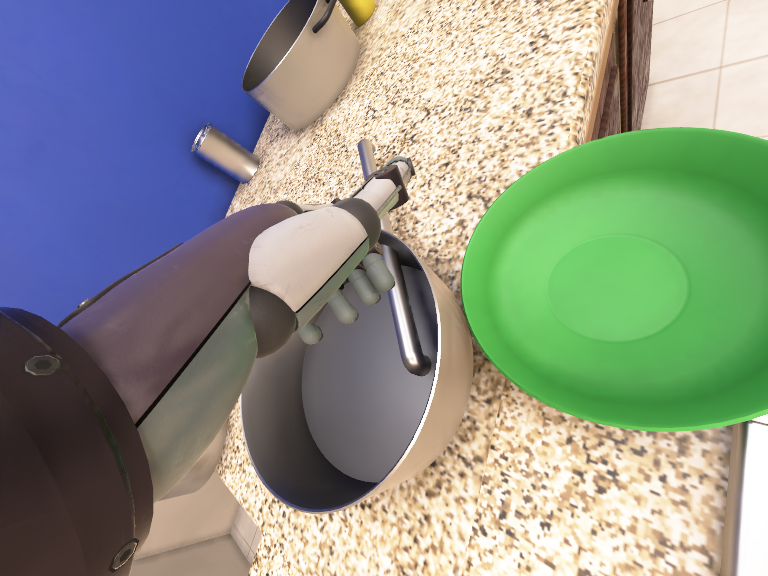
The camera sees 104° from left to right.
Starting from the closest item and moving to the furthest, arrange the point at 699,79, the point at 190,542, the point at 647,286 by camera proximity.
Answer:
the point at 647,286
the point at 699,79
the point at 190,542

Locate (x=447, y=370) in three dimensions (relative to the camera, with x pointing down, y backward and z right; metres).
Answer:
(0.061, -0.223, 0.047)

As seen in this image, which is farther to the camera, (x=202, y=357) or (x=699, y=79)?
(x=699, y=79)

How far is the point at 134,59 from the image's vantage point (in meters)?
0.642

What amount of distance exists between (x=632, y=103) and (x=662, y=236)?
0.733m

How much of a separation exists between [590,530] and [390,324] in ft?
0.755

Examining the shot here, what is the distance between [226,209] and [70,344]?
0.876 m

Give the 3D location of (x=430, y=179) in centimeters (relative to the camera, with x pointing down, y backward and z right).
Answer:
(-14.2, -39.5, 6.1)

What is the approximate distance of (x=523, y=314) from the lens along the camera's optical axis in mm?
256

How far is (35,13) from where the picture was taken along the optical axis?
53.8 cm

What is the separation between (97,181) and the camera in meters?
0.620

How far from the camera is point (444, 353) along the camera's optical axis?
21.9 centimetres

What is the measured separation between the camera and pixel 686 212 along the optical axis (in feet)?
0.695

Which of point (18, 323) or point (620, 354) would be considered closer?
point (18, 323)

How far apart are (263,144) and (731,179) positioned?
0.889 m

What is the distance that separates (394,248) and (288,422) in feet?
0.789

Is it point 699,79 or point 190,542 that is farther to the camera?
point 190,542

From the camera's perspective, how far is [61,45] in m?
0.565

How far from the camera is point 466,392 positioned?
262 millimetres

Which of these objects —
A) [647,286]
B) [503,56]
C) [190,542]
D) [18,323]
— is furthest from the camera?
[190,542]

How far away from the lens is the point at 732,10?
3.458 ft

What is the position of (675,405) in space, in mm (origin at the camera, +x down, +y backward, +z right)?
(66, -171, 165)

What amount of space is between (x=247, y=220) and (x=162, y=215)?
787 mm
